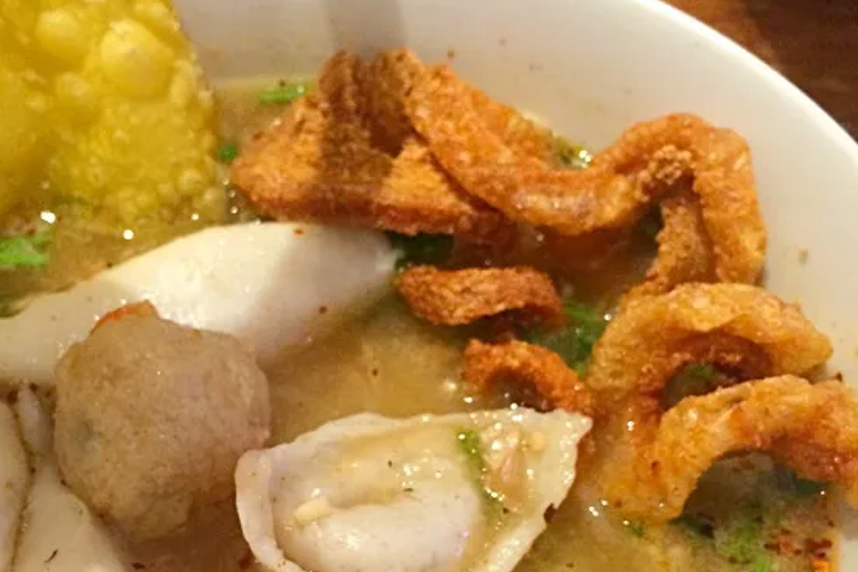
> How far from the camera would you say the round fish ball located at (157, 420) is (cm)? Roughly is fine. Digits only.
24
